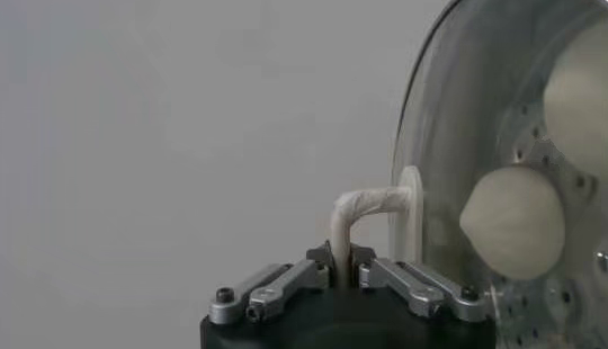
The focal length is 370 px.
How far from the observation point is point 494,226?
0.219m

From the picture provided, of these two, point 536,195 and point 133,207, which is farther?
point 133,207

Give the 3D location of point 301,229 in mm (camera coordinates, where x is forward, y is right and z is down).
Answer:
(463, -3, 67)

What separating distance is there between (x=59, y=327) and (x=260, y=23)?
448 millimetres

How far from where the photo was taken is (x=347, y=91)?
1.457ft

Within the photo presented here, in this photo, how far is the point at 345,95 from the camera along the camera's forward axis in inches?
17.50

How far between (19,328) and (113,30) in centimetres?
38.0

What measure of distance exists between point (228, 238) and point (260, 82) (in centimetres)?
19.3

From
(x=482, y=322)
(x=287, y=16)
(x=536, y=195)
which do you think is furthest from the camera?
(x=287, y=16)

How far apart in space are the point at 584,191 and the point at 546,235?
0.103 feet

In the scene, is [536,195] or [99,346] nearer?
[536,195]

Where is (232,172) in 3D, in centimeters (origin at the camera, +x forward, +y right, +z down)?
(45.1, -8.6, -0.2)

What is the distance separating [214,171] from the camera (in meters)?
0.450

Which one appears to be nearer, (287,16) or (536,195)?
(536,195)

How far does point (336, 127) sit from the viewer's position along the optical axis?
0.449 m

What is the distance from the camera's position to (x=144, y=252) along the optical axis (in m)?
0.460

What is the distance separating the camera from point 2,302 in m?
0.462

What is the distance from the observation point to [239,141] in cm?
44.6

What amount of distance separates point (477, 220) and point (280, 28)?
318 millimetres

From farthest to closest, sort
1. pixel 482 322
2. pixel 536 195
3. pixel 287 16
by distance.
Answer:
pixel 287 16 → pixel 536 195 → pixel 482 322

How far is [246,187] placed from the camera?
45.3cm

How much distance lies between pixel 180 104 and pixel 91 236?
194 millimetres

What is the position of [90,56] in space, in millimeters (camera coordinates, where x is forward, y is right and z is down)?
(434, -248, -137)
